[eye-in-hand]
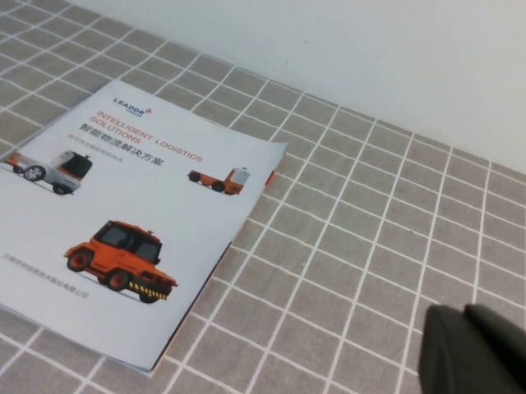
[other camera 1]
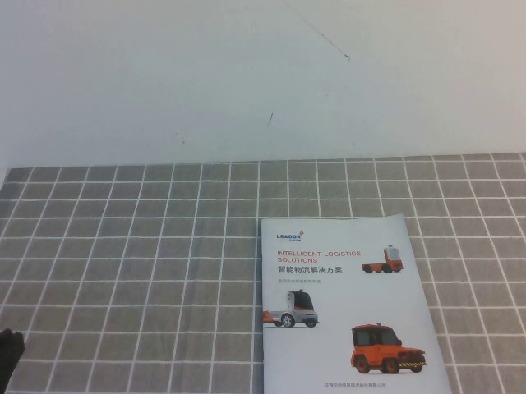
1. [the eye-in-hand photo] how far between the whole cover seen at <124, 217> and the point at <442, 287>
around 29.0 centimetres
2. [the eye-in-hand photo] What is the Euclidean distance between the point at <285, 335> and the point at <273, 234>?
around 10.5 centimetres
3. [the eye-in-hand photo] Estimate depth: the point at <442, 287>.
around 45.4 centimetres
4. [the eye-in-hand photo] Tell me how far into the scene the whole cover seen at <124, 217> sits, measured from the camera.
around 43.2 centimetres
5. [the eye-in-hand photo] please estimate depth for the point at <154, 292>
around 38.5 centimetres
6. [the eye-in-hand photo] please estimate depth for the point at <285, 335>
around 38.3 centimetres
